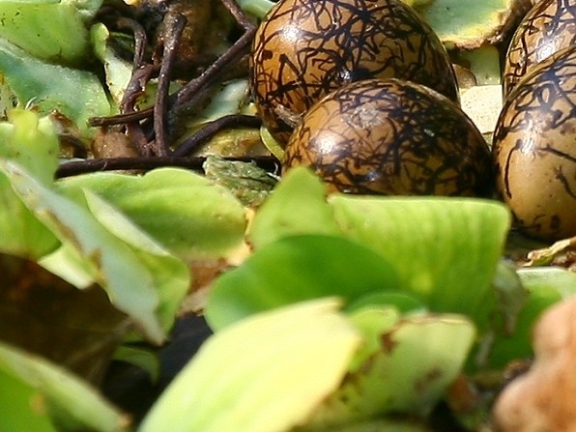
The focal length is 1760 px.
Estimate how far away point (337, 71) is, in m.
0.389
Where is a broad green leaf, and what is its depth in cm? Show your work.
Pixel: (299, 277)
Edge pixels: (210, 295), (386, 260)
Span in the image = √((386 - 210)² + (295 - 260)²) = 179 px
True span ≈ 2.7 cm
Distance = focal length · true span / span in the image = 1760 · 2.7 / 179 = 26.5 cm
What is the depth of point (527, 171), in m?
0.362
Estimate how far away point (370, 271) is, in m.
0.272
